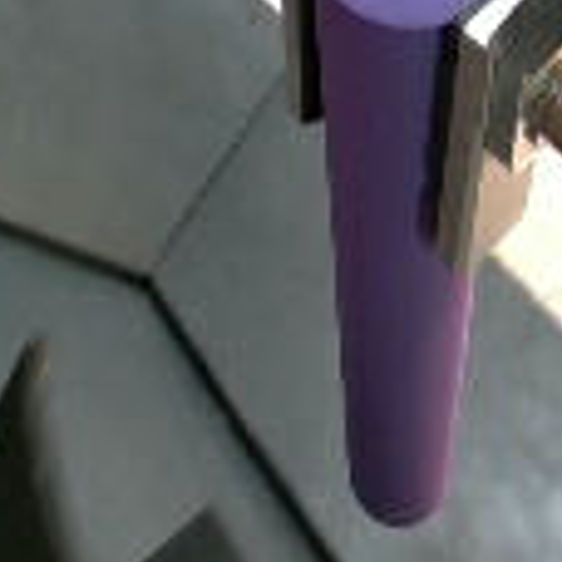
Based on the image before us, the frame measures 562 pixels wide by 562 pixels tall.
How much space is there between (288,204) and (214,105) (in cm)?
8.2

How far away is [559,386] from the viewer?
1.494 feet

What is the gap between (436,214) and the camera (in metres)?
0.136

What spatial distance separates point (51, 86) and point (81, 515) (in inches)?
8.87

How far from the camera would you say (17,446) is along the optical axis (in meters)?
0.200

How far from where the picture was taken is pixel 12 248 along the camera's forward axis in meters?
0.437

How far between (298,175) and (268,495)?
0.676 feet

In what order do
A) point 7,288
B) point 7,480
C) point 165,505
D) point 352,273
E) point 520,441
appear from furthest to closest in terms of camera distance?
point 520,441, point 7,288, point 165,505, point 7,480, point 352,273

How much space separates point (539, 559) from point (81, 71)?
1.113 ft

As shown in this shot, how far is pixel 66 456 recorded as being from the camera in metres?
0.331

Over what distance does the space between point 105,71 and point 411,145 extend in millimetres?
403

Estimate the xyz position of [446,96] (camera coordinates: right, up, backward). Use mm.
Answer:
(26, 21, -118)

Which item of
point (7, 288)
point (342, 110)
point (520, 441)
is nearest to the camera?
point (342, 110)

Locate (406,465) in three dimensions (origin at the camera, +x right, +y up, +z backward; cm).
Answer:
(3.3, -3.6, -19.8)

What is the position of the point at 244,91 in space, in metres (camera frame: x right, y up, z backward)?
(-0.027, 0.110, -0.606)

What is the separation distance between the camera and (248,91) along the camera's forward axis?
24.02 inches

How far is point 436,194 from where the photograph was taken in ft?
0.435

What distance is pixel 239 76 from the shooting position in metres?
0.603

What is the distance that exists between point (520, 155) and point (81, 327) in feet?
1.145

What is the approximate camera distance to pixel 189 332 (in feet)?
1.592

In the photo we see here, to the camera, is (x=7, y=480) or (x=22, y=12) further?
(x=22, y=12)

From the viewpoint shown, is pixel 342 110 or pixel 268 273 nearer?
pixel 342 110
